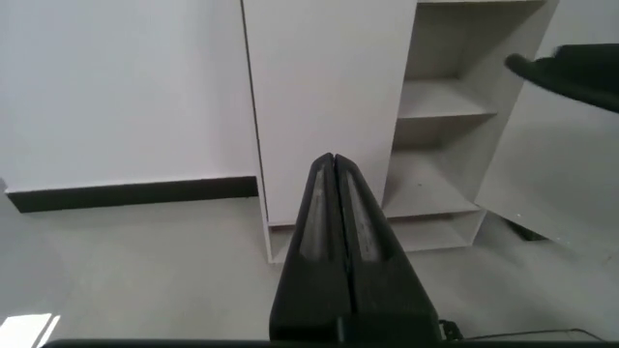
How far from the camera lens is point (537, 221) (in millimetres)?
530

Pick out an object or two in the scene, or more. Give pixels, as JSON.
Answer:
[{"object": "black slippers", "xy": [571, 72]}]
